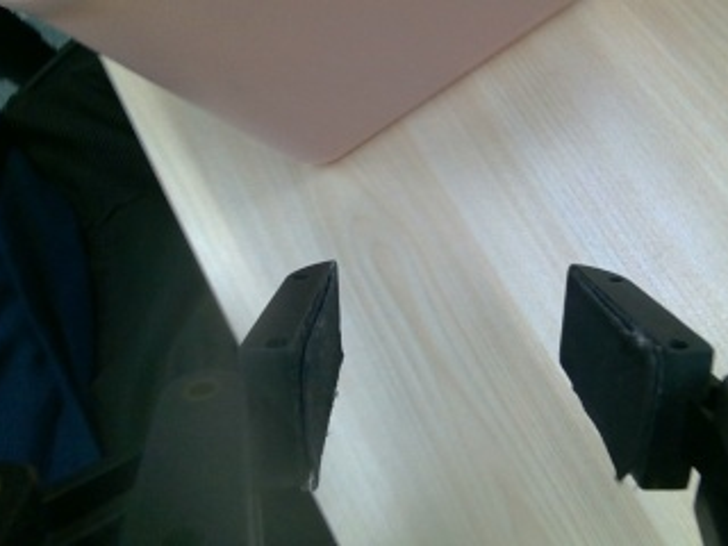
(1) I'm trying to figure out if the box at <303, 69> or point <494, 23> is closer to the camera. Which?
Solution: box at <303, 69>
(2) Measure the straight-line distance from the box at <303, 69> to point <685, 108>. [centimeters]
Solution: 13.7
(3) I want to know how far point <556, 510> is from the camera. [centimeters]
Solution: 17.8
